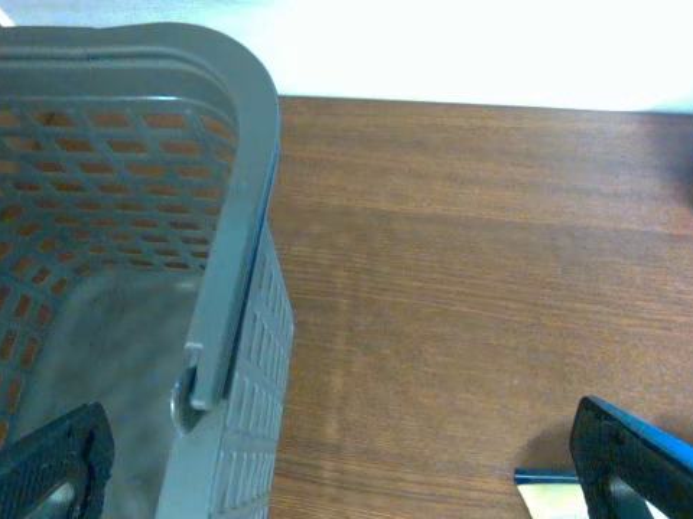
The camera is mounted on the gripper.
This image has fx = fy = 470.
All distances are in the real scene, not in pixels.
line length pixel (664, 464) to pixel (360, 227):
43.6 centimeters.
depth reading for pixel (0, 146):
32.9 centimeters.
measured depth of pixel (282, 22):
49.6 centimeters.
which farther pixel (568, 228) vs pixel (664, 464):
Pixel (568, 228).
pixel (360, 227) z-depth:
49.8 centimeters.
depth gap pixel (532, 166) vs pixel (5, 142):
17.8 centimeters.
